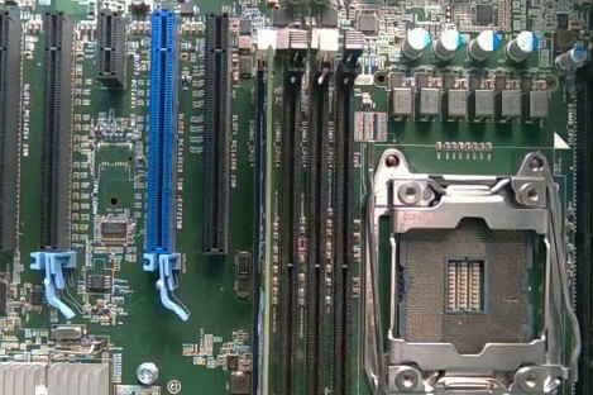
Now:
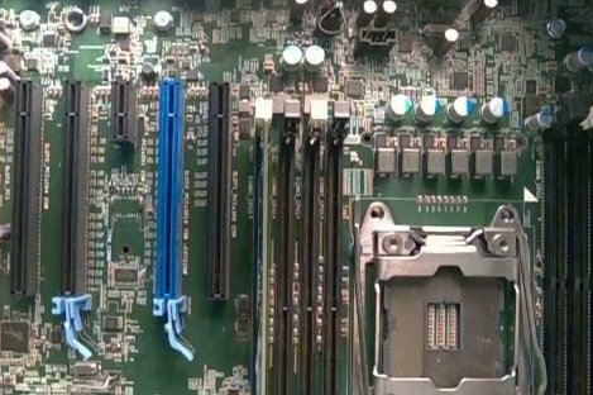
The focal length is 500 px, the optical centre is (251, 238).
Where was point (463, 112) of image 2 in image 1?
[488, 47]
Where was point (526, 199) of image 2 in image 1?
[557, 146]
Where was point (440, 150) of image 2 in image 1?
[462, 89]
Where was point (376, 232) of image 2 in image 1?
[391, 180]
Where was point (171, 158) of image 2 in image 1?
[163, 98]
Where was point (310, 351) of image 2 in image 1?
[318, 313]
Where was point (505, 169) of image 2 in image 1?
[534, 110]
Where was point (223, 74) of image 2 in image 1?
[221, 7]
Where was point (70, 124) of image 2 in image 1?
[51, 60]
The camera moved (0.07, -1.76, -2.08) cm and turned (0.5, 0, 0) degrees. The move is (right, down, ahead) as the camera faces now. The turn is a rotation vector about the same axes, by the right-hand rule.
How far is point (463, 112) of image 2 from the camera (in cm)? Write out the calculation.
In image 1: (488, 47)
Lens distortion: small
Without the rotation = (488, 47) rotated by (-0.5, 0, 0) degrees = (487, 52)
Parallax in y = 52 - 112 = -60 px
Pixels from centre = 52 - 238 = -186 px
Depth = (focal length * move down - pixels from centre * move ahead) / parallax = (500 * (-1.76) - (-186) * (-2.08)) / (-60) = (-880 - 386.88) / (-60) = -1266.88 / (-60) = 21.1 cm
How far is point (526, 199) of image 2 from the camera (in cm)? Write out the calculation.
In image 1: (557, 146)
Lens distortion: small
Without the rotation = (557, 146) rotated by (-0.5, 0, 0) degrees = (557, 151)
Parallax in y = 151 - 199 = -48 px
Pixels from centre = 151 - 238 = -87 px
Depth = (focal length * move down - pixels from centre * move ahead) / parallax = (500 * (-1.76) - (-87) * (-2.08)) / (-48) = (-880 - 180.96) / (-48) = -1060.96 / (-48) = 22.1 cm
